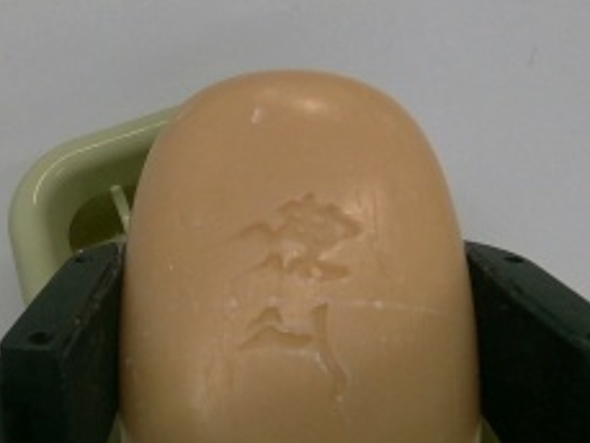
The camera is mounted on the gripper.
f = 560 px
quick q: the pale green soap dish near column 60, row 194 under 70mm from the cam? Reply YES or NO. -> NO
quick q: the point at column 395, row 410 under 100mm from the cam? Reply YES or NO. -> YES
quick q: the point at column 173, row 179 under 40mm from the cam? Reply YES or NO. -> NO
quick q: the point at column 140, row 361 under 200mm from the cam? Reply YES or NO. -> YES
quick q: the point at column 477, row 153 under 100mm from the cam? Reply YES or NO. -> NO
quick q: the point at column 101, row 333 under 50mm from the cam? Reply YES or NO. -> NO
